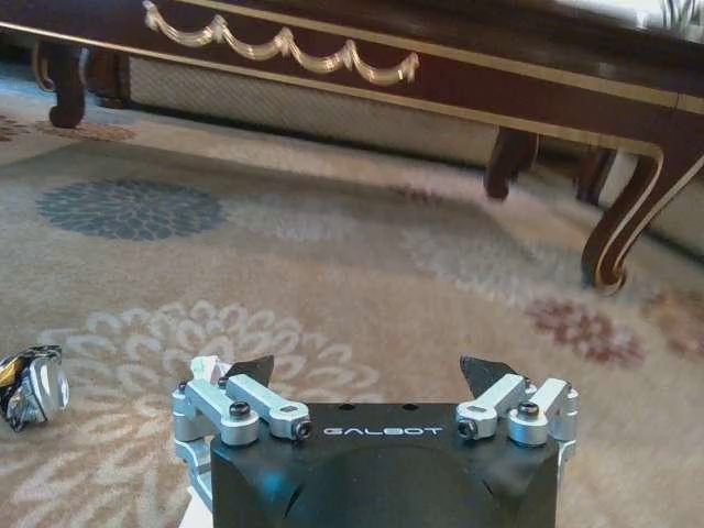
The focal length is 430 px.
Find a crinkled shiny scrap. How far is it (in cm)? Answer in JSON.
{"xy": [31, 385], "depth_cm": 38.3}
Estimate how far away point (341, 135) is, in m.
1.958
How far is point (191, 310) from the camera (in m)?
0.623
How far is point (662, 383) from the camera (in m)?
0.669
